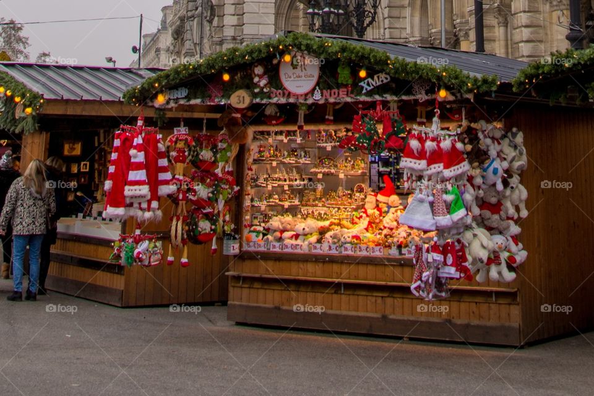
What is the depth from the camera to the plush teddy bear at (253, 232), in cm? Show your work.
Opposite edges: (245, 233), (266, 233)
Real size across the view ≈ 29.6 cm
Size in pixels = 266 - 245 = 21 px
Focal length ≈ 670 px
Distance from the camera = focal length * real size / size in pixels = 670 * 29.6 / 21 = 944.4 cm
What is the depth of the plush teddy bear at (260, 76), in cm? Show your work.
Opposite edges: (257, 63), (264, 92)
Real size across the view ≈ 37.2 cm
Size in pixels = sqrt((264 - 257)^2 + (92 - 63)^2) = 30 px
Distance from the camera = focal length * real size / size in pixels = 670 * 37.2 / 30 = 830.8 cm
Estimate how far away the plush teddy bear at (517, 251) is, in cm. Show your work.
Opposite edges: (514, 235), (514, 267)
Real size across the view ≈ 34.3 cm
Size in pixels = 267 - 235 = 32 px
Distance from the camera = focal length * real size / size in pixels = 670 * 34.3 / 32 = 718.2 cm
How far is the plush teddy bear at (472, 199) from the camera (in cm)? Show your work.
Opposite edges: (467, 182), (474, 216)
Real size across the view ≈ 36.8 cm
Size in pixels = sqrt((474 - 467)^2 + (216 - 182)^2) = 35 px
Distance from the camera = focal length * real size / size in pixels = 670 * 36.8 / 35 = 704.5 cm
